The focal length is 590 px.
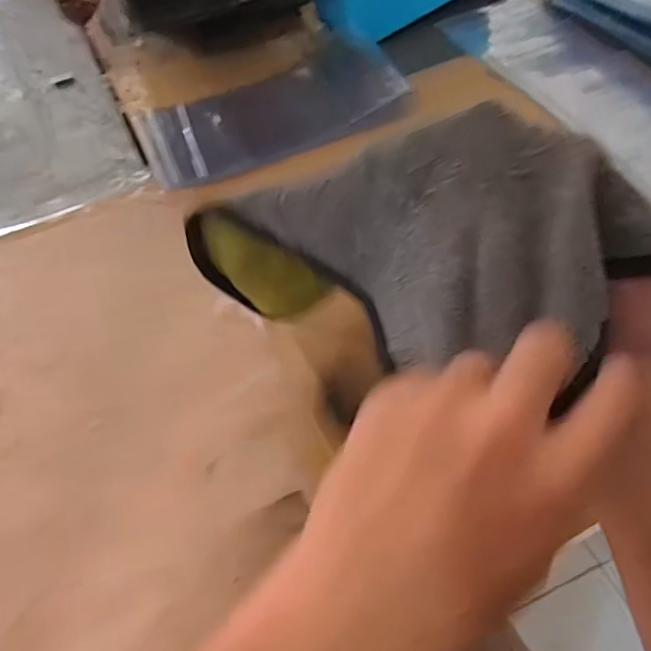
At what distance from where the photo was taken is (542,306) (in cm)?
24.4

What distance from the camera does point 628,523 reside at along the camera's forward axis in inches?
11.57

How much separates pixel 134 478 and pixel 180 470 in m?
0.03

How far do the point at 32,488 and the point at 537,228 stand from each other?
342 mm

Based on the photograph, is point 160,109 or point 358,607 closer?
point 358,607

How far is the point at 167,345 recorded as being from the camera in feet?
1.56

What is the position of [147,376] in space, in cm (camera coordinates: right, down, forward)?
(-13.7, 4.0, 45.8)

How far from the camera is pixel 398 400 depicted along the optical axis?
0.20 meters

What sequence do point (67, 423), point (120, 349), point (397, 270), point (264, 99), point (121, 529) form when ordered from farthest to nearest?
1. point (264, 99)
2. point (120, 349)
3. point (67, 423)
4. point (121, 529)
5. point (397, 270)

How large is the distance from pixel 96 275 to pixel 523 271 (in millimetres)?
400

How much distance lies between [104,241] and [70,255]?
0.03m

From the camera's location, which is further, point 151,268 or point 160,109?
point 160,109

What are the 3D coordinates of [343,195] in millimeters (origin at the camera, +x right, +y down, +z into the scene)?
(9, -63, 286)

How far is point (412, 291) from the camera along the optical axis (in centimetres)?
27.4

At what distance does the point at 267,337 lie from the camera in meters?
0.47

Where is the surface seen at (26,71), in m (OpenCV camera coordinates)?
(-0.396, -0.337, 0.788)

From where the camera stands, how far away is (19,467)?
1.302 ft

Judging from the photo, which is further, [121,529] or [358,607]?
[121,529]

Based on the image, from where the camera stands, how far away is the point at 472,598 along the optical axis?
165 mm

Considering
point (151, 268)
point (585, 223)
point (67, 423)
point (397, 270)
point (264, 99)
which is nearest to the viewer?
point (585, 223)

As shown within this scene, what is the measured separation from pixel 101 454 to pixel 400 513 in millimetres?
298

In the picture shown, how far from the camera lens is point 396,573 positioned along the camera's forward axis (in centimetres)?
16.4

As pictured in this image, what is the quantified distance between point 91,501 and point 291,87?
48.7cm
